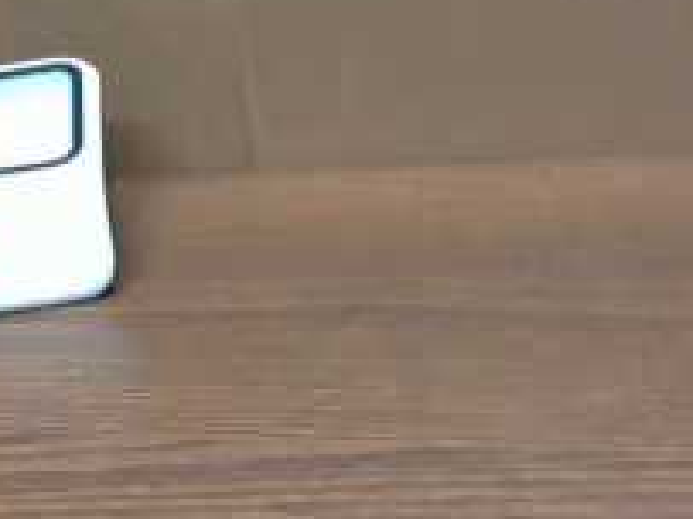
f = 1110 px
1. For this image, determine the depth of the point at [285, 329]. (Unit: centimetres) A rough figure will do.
~49 cm.
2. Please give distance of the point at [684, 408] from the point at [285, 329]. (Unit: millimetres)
~164 mm.
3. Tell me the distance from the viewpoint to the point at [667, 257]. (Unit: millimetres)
~520 mm.
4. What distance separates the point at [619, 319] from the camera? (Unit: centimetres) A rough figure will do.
~48 cm.
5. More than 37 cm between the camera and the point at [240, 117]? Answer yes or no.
Yes.
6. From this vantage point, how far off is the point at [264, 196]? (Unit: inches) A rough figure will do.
~24 in.
